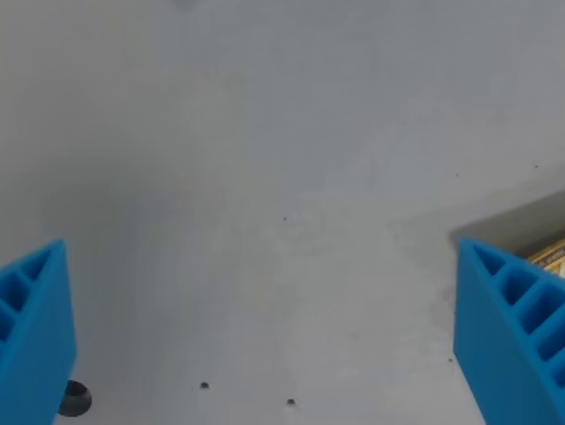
Query: Give the depth of the flat grey table at (271, 153) relative to the camera.
[1] 19.5 centimeters
[2] 63.3 centimeters
[3] 35.2 centimeters
[4] 114.1 centimeters
Result: 3
Query: How far from the camera would you say point (197, 185) is?
[1] 66.5 centimeters
[2] 35.5 centimeters
Result: 2
Query: Please determine how far apart the flat grey table at (271, 153) and point (84, 408) are.
[1] 5.9 centimeters
[2] 13.3 centimeters
[3] 8.9 centimeters
Result: 2
Query: what depth is point (556, 187) at
[1] 16.4 centimeters
[2] 36.0 centimeters
[3] 7.4 centimeters
[4] 79.2 centimeters
Result: 2
Query: How far from the camera would you say point (84, 408) is?
[1] 11.5 centimeters
[2] 39.1 centimeters
[3] 21.2 centimeters
Result: 2
Query: How far does the camera sit from point (156, 121)?
[1] 34.5 centimeters
[2] 10.5 centimeters
[3] 19.1 centimeters
Result: 1
Query: For this image, determine the depth of point (63, 116).
[1] 67.7 centimeters
[2] 17.5 centimeters
[3] 34.4 centimeters
[4] 133.4 centimeters
Result: 3
Query: Camera-to-point (401, 288) range?
[1] 37.4 centimeters
[2] 126.9 centimeters
[3] 20.3 centimeters
[4] 68.9 centimeters
Result: 1
